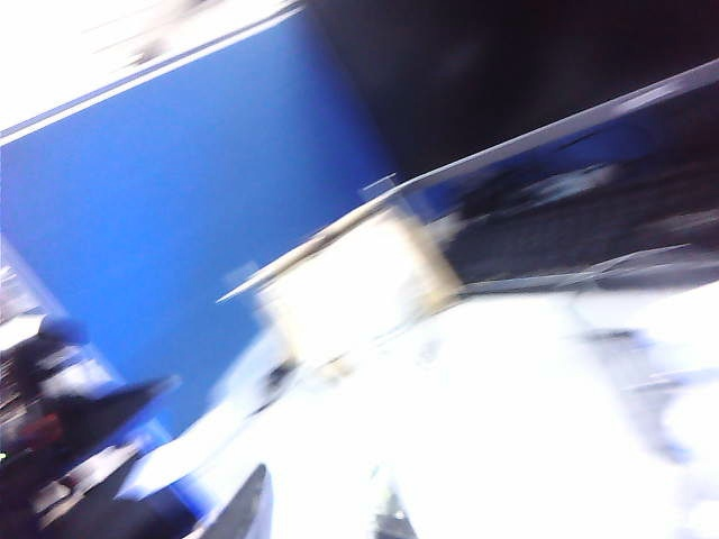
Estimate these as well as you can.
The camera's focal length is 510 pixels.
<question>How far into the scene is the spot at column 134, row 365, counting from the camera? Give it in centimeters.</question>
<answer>I'd say 70.0 cm.</answer>
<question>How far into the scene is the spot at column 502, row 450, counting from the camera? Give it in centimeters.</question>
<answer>I'd say 36.5 cm.</answer>
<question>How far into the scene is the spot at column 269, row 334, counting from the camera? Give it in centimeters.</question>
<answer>I'd say 79.5 cm.</answer>
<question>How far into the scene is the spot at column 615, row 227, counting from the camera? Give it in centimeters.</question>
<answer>I'd say 46.6 cm.</answer>
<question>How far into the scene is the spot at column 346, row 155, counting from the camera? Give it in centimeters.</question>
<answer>I'd say 89.0 cm.</answer>
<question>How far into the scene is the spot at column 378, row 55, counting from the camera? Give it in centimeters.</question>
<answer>I'd say 55.9 cm.</answer>
